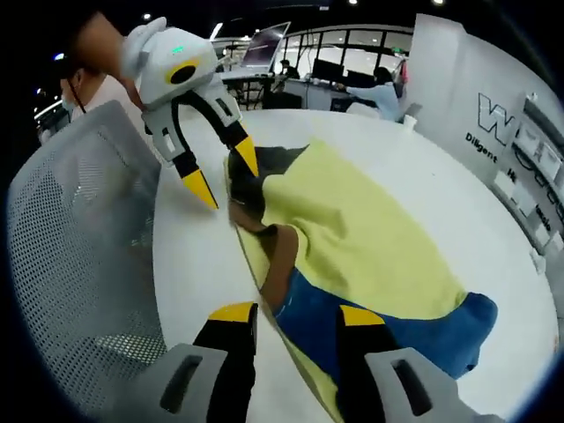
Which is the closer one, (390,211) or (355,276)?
(355,276)

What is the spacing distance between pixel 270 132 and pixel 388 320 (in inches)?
15.81

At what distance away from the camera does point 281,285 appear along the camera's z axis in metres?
0.141

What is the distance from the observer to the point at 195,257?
15.3cm

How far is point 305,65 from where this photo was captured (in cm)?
383.8

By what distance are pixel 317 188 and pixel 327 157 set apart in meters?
0.100

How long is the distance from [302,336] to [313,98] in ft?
8.116

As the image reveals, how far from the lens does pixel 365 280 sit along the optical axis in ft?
0.514

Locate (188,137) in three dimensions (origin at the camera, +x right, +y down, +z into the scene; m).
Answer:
(-0.233, -0.182, 0.338)

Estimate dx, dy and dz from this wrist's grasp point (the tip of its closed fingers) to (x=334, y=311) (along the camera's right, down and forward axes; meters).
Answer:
(0.022, 0.017, 0.005)

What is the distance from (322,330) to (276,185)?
0.151 meters

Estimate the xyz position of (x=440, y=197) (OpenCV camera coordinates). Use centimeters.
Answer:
(31.2, -4.7, 30.2)

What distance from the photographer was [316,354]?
0.108 m

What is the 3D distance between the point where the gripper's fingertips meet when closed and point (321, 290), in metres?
0.022

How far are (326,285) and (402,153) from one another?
1.544ft

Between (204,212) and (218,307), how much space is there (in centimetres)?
10.9

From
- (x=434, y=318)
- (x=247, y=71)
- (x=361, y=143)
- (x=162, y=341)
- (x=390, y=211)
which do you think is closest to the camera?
(x=162, y=341)

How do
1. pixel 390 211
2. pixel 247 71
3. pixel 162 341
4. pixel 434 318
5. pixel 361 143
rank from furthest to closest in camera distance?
pixel 247 71
pixel 361 143
pixel 390 211
pixel 434 318
pixel 162 341

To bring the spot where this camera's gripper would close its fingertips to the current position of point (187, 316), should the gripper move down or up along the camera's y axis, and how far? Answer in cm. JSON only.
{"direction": "down", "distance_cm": 2.1}

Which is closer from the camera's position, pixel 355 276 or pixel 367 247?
pixel 355 276

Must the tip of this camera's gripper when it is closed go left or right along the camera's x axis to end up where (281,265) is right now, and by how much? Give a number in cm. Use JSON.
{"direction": "left", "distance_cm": 2.0}

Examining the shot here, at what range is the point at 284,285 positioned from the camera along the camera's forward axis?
141 millimetres

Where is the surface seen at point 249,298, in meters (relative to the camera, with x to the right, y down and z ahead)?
(-0.034, 0.062, 0.136)

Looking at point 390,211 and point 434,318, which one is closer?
point 434,318

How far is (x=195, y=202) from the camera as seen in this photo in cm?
20.3

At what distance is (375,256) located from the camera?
0.178 metres

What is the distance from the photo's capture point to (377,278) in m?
0.160
